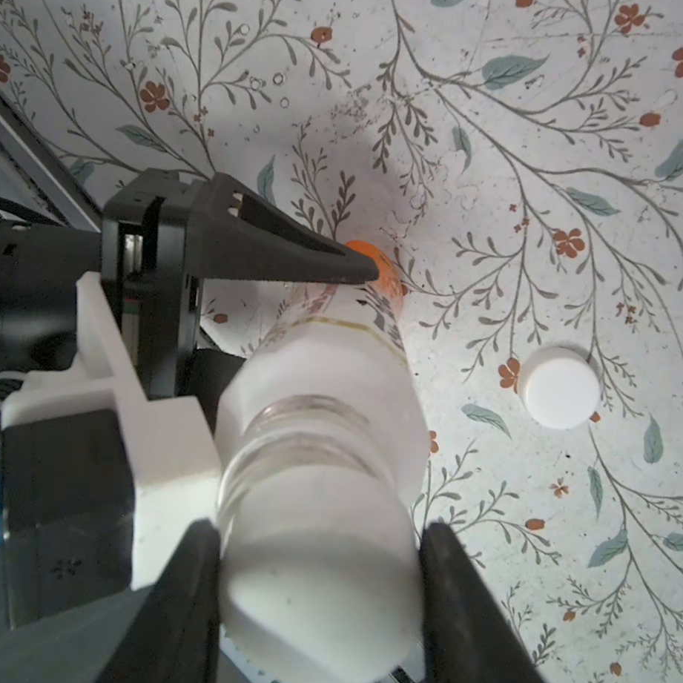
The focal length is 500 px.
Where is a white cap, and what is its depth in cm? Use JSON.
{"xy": [315, 598], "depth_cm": 8.5}
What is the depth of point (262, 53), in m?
0.263
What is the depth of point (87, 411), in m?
0.124
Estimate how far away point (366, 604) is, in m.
0.086
